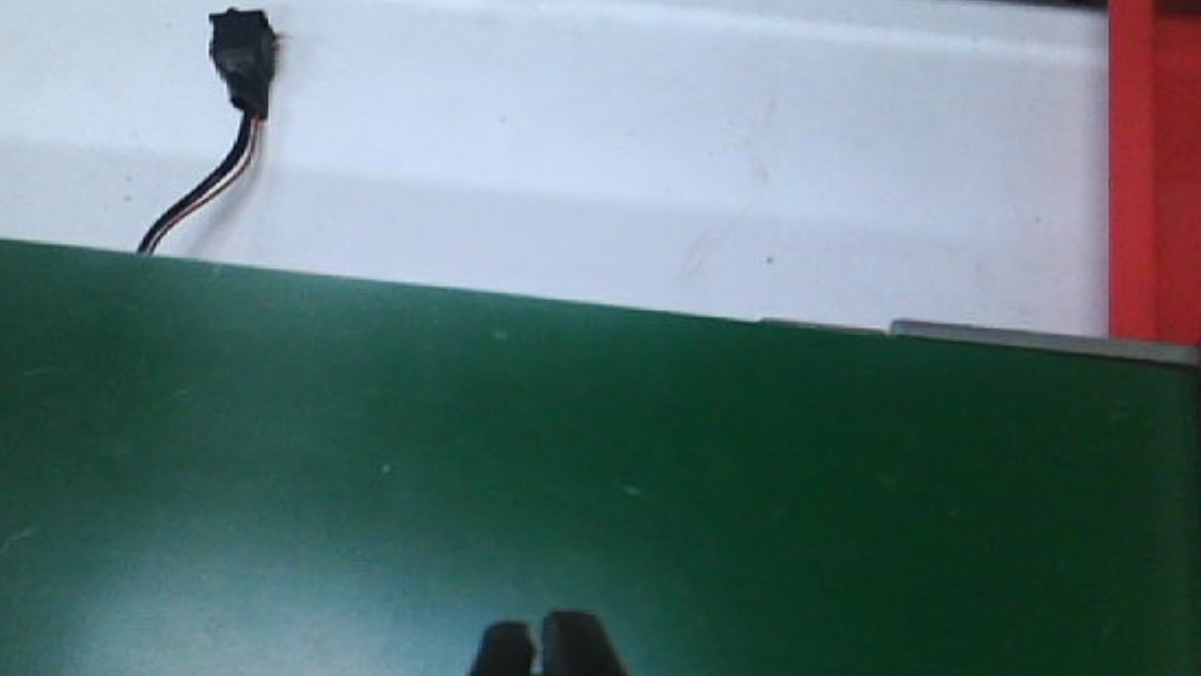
Before I do anything, I need to know how wide the small black connector is. Tell me briefly. -> Probably around 21 mm.
Check the length of the small black connector. Tell me briefly. -> Approximately 38 mm.
